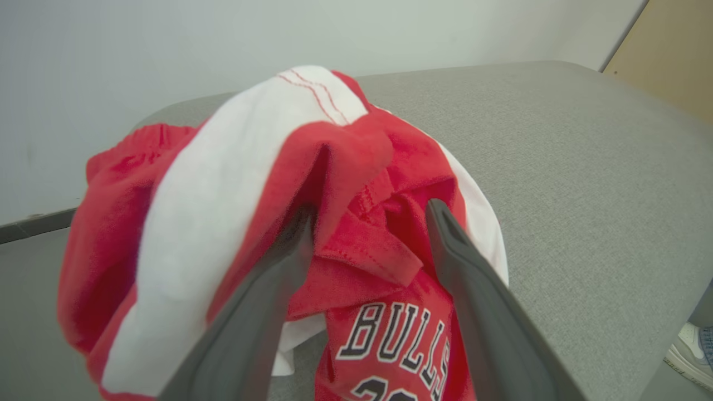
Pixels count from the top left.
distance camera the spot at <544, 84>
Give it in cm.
52.2 centimetres
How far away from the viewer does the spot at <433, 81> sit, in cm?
45.0 centimetres
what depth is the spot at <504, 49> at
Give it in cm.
72.4 centimetres
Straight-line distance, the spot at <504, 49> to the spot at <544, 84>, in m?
0.282 metres
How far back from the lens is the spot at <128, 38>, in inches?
17.6 inches
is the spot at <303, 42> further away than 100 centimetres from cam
no
